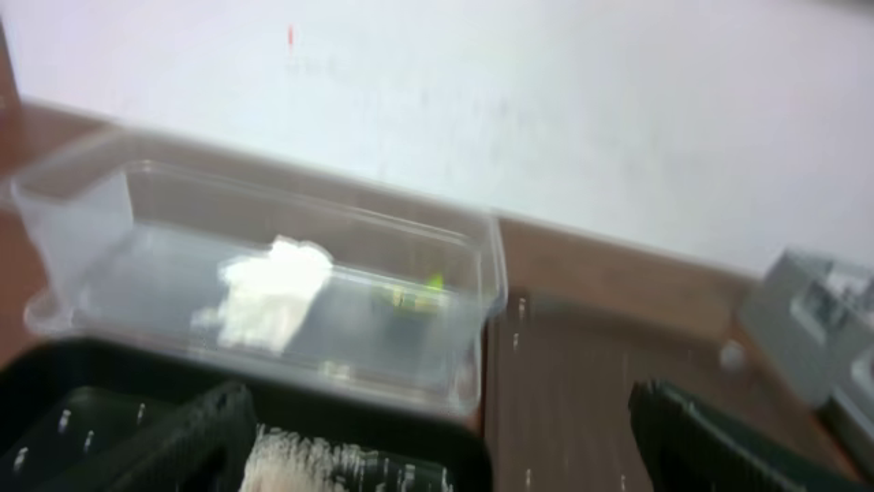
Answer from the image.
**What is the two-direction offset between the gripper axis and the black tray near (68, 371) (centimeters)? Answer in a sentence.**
The sideways and vertical offset from the gripper's axis to the black tray near (68, 371) is 22.3 cm to the left and 11.1 cm down.

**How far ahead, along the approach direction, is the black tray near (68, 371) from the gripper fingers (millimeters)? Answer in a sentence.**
The forward distance from the fingertips along the gripper's pointing direction to the black tray near (68, 371) is 133 mm.

